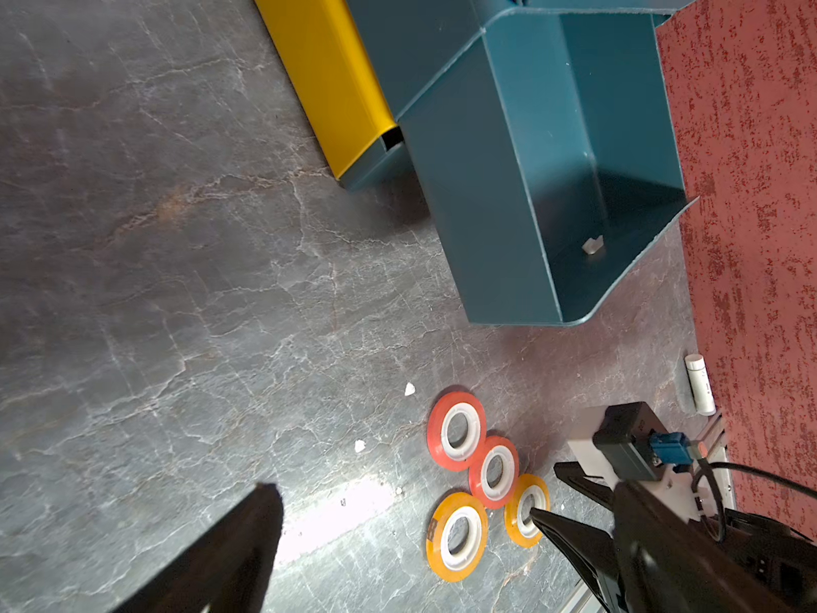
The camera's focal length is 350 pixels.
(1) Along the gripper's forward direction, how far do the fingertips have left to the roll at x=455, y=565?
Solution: ~8.3 cm.
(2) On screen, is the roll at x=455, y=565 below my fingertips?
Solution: Yes.
